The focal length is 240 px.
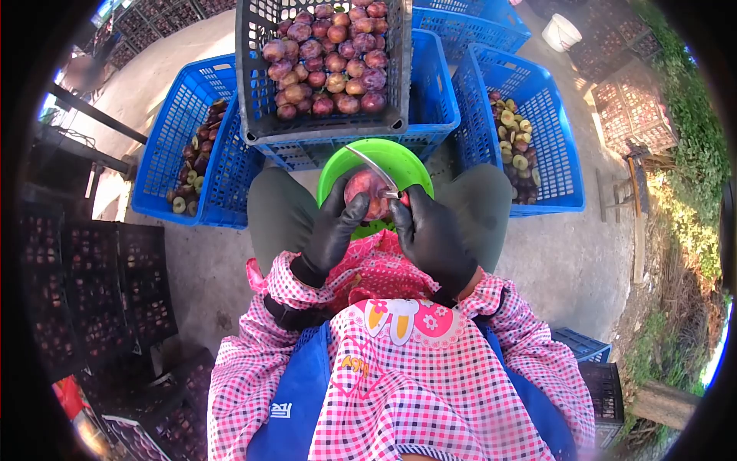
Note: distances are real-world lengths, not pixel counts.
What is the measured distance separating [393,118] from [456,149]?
394 mm

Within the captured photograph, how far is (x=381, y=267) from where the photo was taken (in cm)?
42.1

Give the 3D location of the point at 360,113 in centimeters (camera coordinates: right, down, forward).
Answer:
(-5.0, -33.5, 57.9)

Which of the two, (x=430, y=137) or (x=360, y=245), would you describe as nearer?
(x=360, y=245)

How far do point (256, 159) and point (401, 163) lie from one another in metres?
0.506

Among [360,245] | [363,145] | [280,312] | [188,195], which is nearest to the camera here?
[280,312]

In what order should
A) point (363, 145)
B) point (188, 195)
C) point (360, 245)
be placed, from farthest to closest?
1. point (188, 195)
2. point (363, 145)
3. point (360, 245)

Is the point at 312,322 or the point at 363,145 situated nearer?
the point at 312,322

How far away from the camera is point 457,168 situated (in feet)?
2.493

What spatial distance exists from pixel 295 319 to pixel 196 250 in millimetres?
748

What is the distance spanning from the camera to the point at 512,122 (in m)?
0.703

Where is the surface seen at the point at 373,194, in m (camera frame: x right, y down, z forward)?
(-0.007, -0.052, 0.289)

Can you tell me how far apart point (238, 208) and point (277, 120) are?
314 millimetres

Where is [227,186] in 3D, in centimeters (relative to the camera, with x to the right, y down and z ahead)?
(-43.7, -14.4, 56.6)

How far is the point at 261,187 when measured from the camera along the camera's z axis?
408 millimetres

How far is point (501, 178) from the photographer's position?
15.83 inches

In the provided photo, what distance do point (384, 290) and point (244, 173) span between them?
601 mm

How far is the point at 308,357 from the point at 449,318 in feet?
0.565

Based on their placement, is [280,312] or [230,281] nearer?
[280,312]

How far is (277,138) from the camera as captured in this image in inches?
16.85

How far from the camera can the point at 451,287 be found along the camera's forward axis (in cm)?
29.5

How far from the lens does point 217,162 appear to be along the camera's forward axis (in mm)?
492

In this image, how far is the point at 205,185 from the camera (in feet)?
1.502
